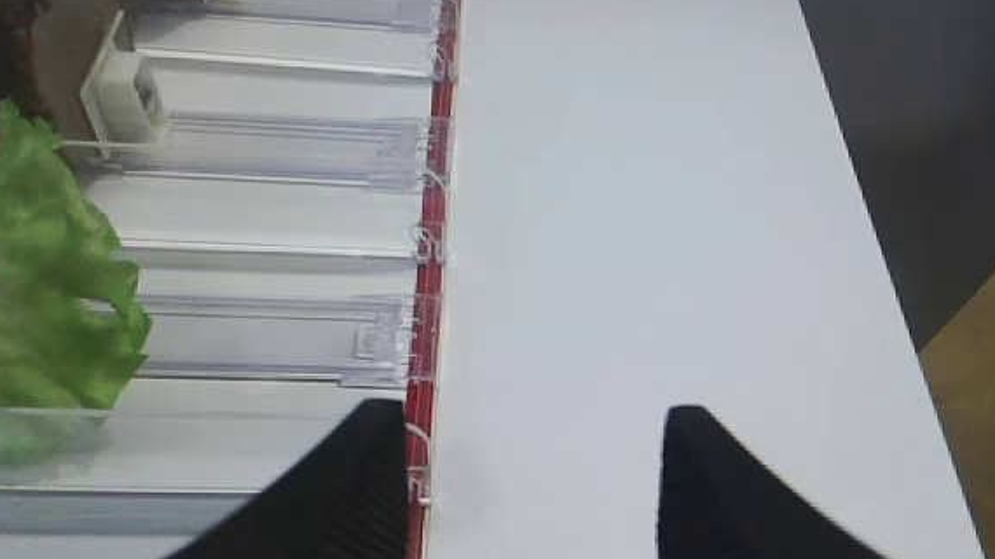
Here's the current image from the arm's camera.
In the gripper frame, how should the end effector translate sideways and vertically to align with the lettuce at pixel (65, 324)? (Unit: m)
Left: 0.147 meters / down: 0.045 meters.
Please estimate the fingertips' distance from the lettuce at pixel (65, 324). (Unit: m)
0.206 meters.
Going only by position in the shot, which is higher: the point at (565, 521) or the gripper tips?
The gripper tips.
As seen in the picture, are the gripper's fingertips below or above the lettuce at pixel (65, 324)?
Below.
